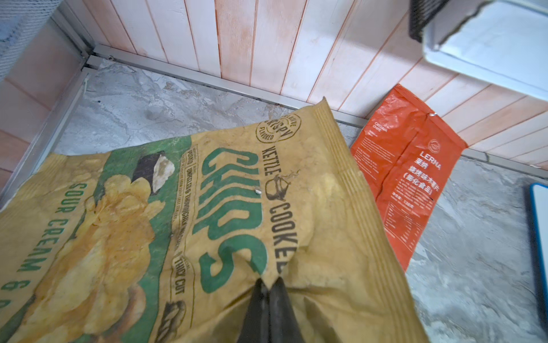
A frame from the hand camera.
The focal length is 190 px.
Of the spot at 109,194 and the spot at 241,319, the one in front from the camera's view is the spot at 241,319.
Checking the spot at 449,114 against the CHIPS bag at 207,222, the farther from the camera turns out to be the spot at 449,114.
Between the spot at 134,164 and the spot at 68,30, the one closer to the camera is the spot at 134,164.
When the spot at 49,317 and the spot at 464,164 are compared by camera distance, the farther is the spot at 464,164.
